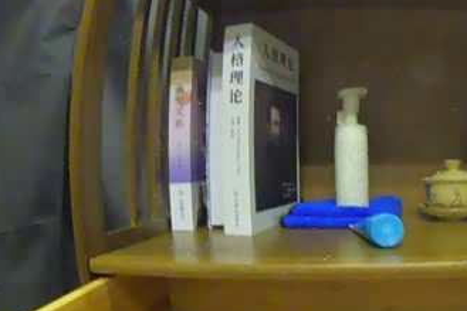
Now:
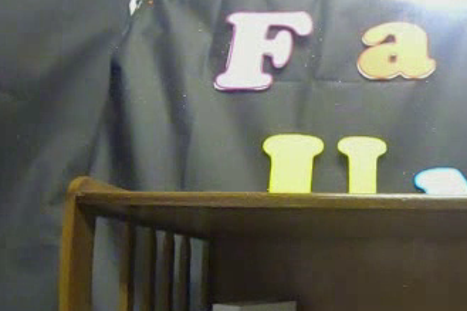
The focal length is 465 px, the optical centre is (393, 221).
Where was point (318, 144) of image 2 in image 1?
out of view
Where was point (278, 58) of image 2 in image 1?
out of view
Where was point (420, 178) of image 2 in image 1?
out of view
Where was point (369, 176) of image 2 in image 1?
out of view
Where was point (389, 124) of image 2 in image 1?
out of view
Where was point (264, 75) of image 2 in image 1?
out of view
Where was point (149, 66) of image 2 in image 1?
out of view
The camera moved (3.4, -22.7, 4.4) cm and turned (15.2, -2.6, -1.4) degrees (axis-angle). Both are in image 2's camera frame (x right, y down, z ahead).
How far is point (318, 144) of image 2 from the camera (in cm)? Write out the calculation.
Match in image 1: out of view, so can't triangulate
Depth: about 124.7 cm
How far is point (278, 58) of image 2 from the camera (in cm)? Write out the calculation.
Match in image 1: out of view, so can't triangulate
Depth: about 127.7 cm
